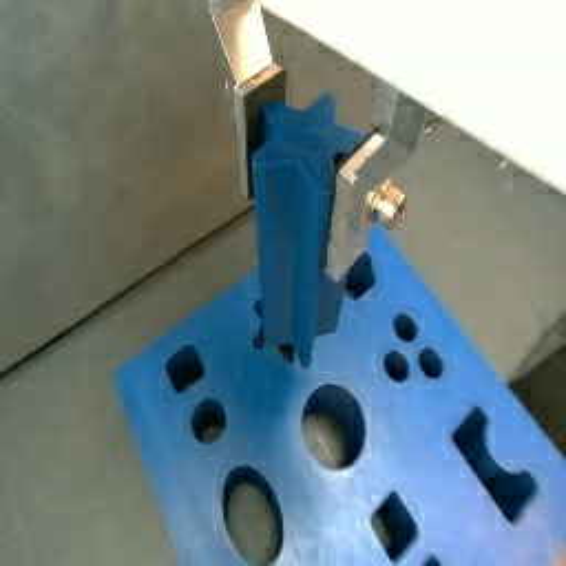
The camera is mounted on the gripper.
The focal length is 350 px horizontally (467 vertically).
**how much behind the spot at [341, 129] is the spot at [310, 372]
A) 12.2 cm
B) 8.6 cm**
A

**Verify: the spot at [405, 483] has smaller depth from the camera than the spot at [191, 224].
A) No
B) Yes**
B

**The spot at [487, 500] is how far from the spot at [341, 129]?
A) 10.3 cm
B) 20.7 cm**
B

